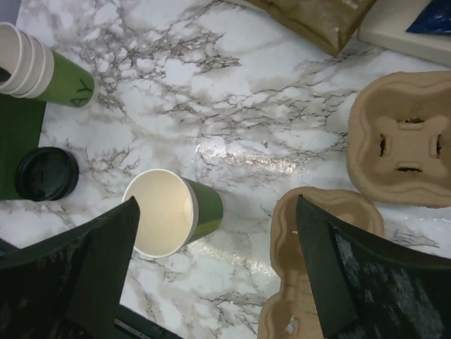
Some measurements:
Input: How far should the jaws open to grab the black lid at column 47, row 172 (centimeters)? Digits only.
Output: 9.8
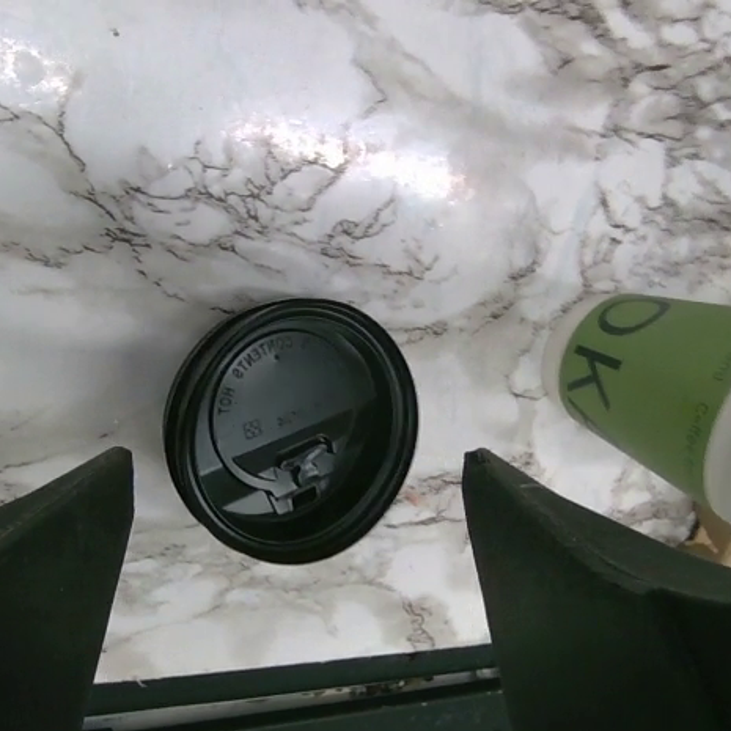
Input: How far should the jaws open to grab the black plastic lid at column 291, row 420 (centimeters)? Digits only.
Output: 9.2
